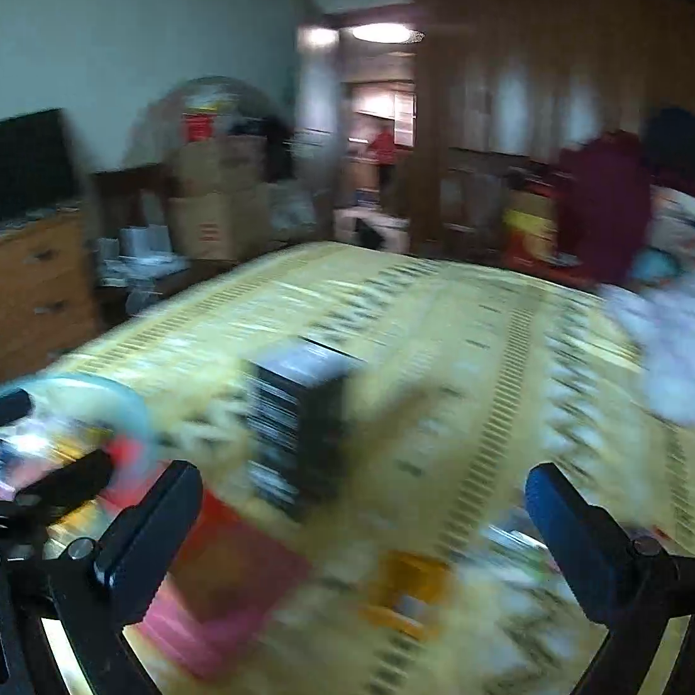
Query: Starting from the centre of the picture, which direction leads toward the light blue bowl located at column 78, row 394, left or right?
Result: Left.
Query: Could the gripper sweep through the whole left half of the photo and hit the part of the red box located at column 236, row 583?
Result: Yes.
